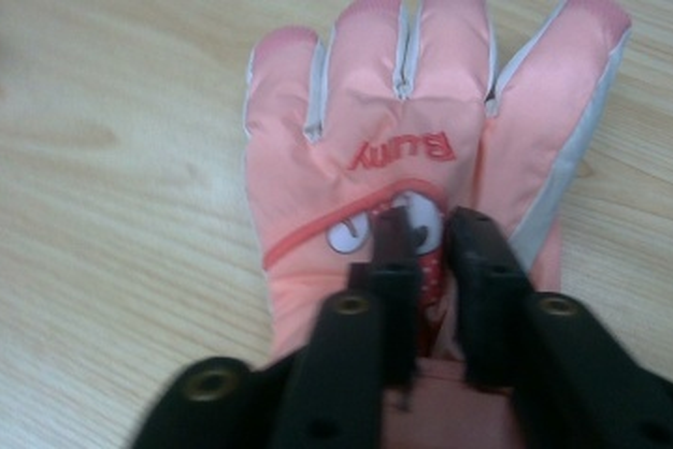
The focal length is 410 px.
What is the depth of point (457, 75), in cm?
11.9
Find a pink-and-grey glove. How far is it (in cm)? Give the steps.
Position in the image: (389, 124)
Edges: (247, 178), (571, 178)
Span in the image = 571 - 247 = 324 px
True span: about 8.9 cm
Distance from the camera = focal length * true span / span in the image = 410 * 8.9 / 324 = 11.3 cm
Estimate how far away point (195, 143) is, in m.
0.145
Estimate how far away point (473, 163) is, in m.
0.113
